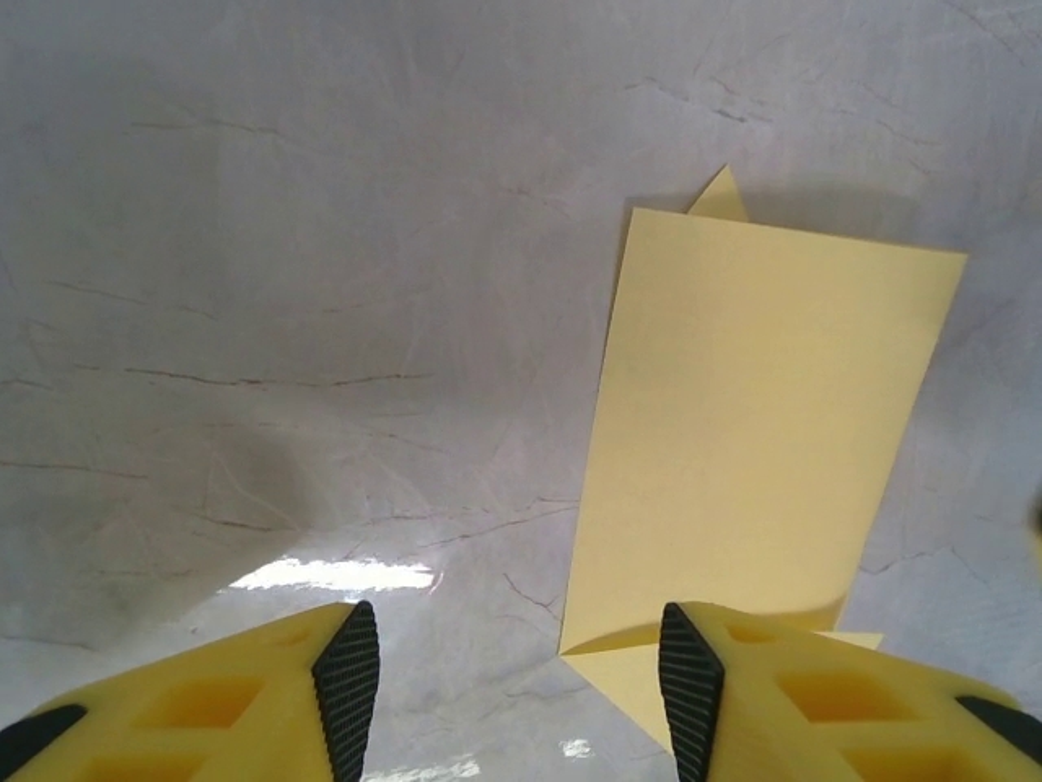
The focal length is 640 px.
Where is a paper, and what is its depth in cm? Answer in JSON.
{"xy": [769, 351], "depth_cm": 15.4}
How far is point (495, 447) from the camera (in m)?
0.119
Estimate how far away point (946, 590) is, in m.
0.261
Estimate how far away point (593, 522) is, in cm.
13.9
